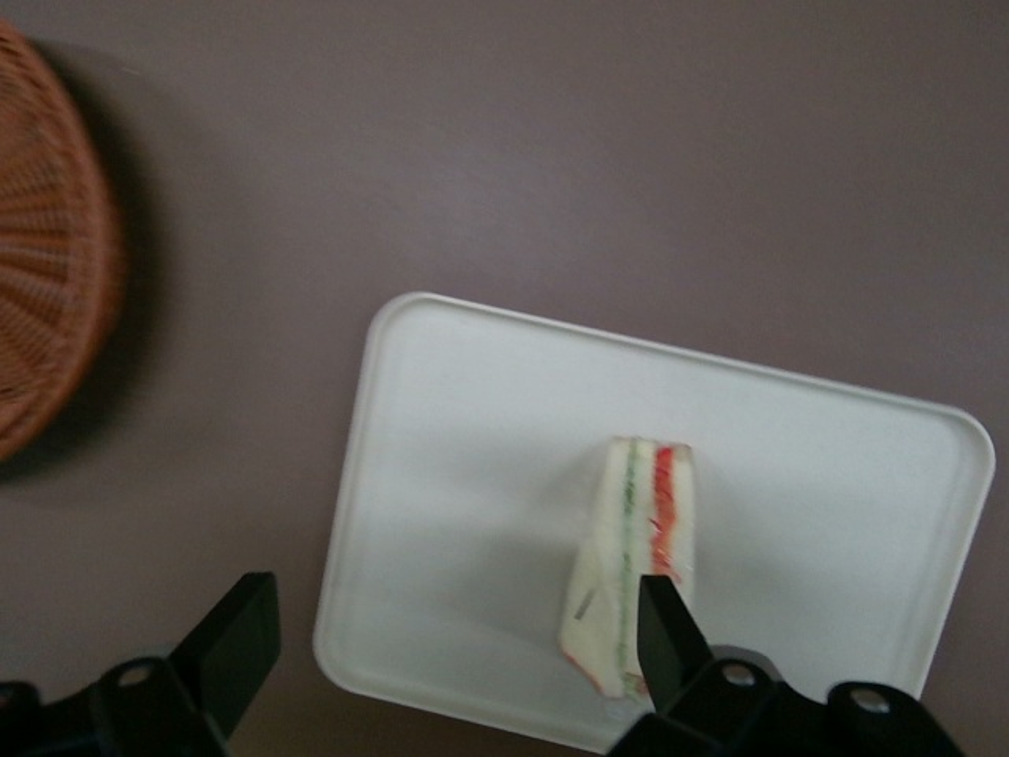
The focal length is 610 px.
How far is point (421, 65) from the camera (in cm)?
36.2
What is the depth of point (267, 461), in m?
0.395
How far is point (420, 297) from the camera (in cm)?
37.2
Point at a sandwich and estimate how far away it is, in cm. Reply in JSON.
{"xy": [636, 560], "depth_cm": 32.8}
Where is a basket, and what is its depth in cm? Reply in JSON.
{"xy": [48, 253], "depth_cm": 37.4}
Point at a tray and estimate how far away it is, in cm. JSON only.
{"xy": [473, 458], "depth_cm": 38.5}
